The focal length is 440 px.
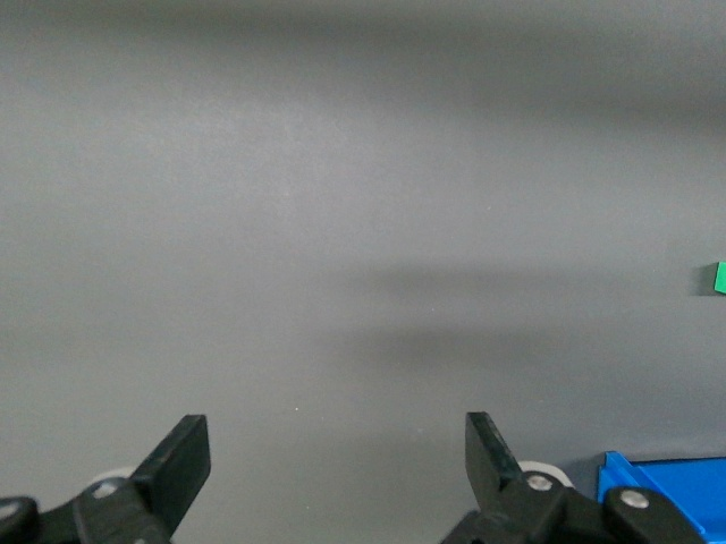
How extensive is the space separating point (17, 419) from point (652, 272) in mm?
807

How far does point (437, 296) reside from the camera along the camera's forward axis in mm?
528

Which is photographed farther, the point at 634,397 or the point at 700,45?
the point at 634,397

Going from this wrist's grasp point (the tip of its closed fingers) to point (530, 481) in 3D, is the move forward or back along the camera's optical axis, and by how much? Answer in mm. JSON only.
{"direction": "back", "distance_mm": 57}

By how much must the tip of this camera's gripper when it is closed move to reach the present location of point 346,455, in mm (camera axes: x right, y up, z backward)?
(-15, -168, -401)

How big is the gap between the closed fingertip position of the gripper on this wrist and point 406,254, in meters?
0.369

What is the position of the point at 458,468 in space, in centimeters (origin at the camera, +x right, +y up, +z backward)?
(12.1, -25.1, -57.2)

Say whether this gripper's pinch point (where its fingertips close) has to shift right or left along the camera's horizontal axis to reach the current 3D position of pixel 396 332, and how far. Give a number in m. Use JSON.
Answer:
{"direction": "right", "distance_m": 0.047}

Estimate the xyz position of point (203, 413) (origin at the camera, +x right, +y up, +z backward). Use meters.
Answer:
(-0.205, -0.171, -0.550)

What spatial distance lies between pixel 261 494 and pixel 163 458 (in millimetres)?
517

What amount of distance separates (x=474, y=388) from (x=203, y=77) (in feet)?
1.581

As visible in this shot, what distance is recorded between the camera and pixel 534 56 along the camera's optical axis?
0.479m

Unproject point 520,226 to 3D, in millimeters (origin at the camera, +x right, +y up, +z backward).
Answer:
(180, 60, -515)

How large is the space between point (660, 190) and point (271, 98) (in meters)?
0.460

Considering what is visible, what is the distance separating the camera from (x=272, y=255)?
51.6cm

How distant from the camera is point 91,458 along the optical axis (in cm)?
56.0

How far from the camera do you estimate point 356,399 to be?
0.551m

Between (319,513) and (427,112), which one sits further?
(319,513)

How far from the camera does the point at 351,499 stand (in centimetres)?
57.7

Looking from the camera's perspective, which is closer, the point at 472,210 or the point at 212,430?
the point at 472,210

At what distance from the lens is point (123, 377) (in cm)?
54.0

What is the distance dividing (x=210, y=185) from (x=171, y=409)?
28.4cm

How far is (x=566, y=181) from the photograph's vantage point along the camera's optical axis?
19.93 inches

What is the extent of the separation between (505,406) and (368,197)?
0.314 meters

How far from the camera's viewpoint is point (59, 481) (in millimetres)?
565
